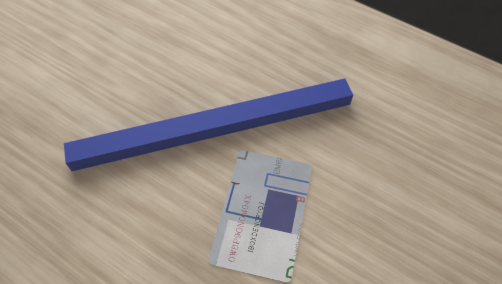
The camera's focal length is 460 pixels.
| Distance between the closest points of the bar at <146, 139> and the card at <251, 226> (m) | 0.017 |
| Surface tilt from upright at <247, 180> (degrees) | 90 |
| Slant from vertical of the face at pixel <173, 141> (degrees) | 0 |
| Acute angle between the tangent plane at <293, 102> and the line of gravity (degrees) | 90 |
